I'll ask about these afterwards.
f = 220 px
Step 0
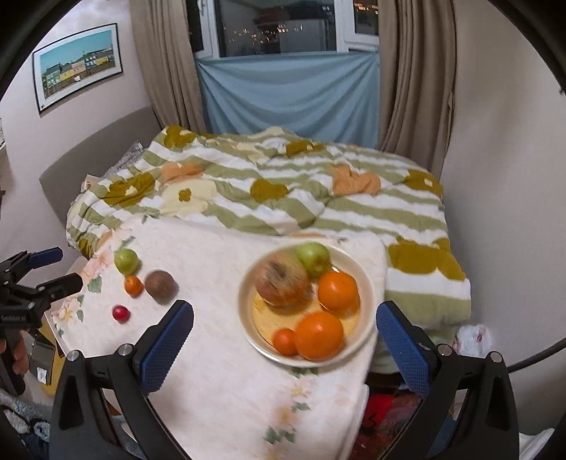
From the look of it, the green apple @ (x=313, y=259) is 31.4 centimeters from the camera.
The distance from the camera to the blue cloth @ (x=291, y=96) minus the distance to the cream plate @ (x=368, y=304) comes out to 97.0 centimeters.
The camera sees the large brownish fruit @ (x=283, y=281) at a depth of 27.4 centimeters.
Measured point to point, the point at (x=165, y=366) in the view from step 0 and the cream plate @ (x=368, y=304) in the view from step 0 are 27.0 centimeters apart.
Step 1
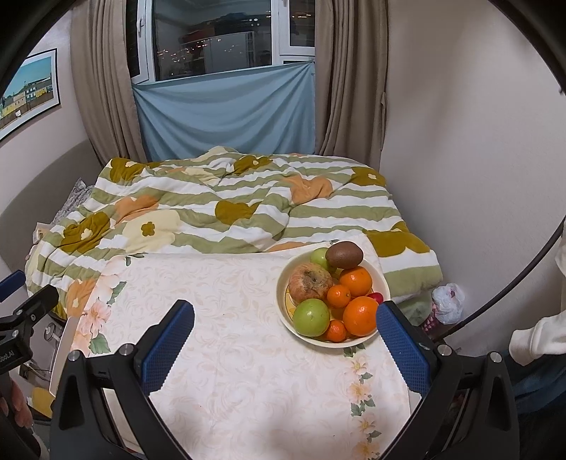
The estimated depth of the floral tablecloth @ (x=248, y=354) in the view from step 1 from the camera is 30.4 centimeters.
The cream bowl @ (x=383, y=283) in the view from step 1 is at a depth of 35.3 centimeters.
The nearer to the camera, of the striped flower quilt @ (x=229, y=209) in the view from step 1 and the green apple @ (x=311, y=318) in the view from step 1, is the green apple.
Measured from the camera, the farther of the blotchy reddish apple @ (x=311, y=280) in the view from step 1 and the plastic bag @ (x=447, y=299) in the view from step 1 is the plastic bag.
